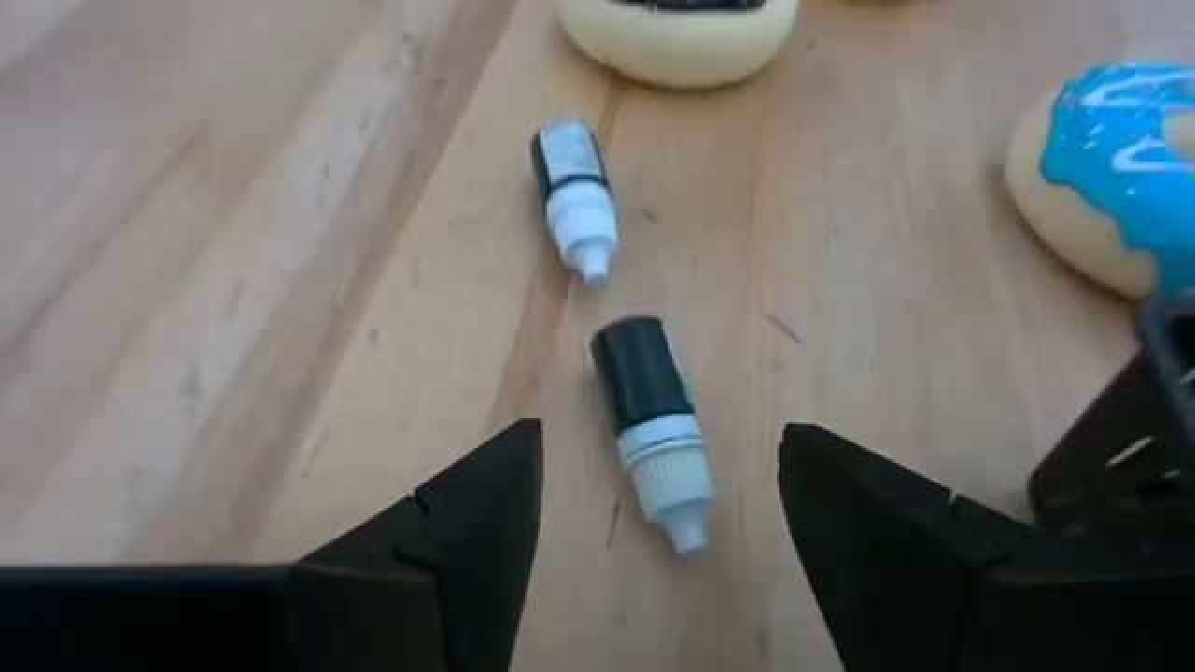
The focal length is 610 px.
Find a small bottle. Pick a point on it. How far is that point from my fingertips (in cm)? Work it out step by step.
Where the fingertips would meet: at (658, 442), depth ≈ 10.9 cm
Small bottle: at (570, 174), depth ≈ 15.5 cm
Forward = object depth - fingertip depth = 15.5 - 10.9 = 4.6 cm
Right of the fingertips ≈ -1.8 cm
Down from the fingertips ≈ -6.1 cm
Distance = √(forward² + right² + down²) = √(4.6² + (-1.8)² + (-6.1)²) = 7.8 cm
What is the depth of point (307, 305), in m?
0.151
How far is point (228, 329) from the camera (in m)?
0.146
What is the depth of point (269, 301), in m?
0.151
